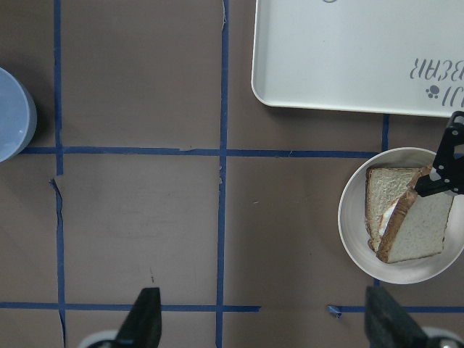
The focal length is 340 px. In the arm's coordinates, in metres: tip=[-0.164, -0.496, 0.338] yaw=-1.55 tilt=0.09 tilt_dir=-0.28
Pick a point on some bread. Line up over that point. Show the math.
Bread: at (413, 220)
Going straight down, the gripper lands at: (238, 207)
Gap right in the picture ≈ 0.237 m
Gap up in the picture ≈ -0.018 m
Picture right, in the arm's axes = (cos(yaw), sin(yaw)) = (cos(-1.55), sin(-1.55)) = (0.021, -1.000)
Picture up, in the arm's axes = (-sin(yaw), cos(yaw)) = (1.000, 0.021)
Move = gap right * picture right + gap up * picture up = 0.237 * (0.021, -1.000) + (-0.018) * (1.000, 0.021) = (-0.013, -0.237) m
Goal = tip + move = (-0.164, -0.496) + (-0.013, -0.237) = (-0.177, -0.733) m
Distance to move = sqrt((-0.013)^2 + (-0.237)^2) = 0.237 m
Already lined up (within 0.02 m)? 0.237 >= 0.02, so no
